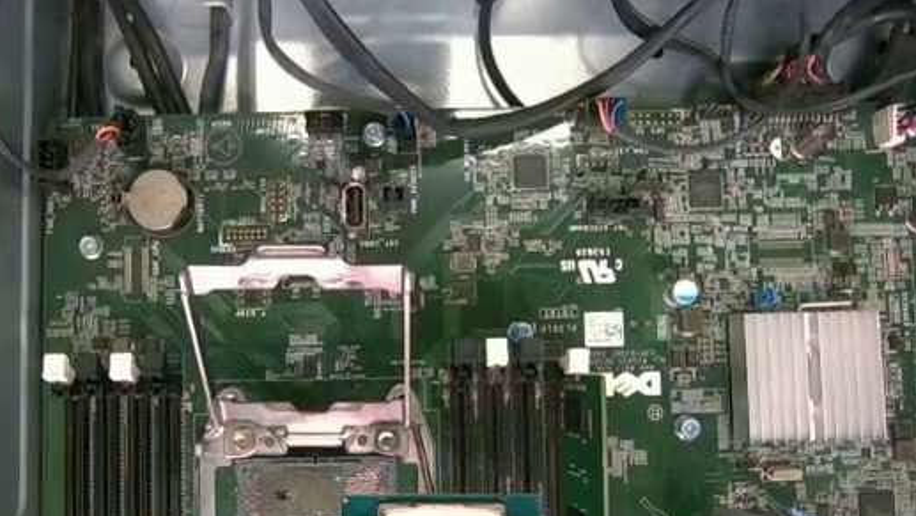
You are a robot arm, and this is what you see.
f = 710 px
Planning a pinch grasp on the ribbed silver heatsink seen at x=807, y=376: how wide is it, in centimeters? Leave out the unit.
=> 4.7
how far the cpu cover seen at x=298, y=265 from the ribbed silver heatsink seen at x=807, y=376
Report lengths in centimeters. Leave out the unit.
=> 16.4
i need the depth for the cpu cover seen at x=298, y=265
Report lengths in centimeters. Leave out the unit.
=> 22.7
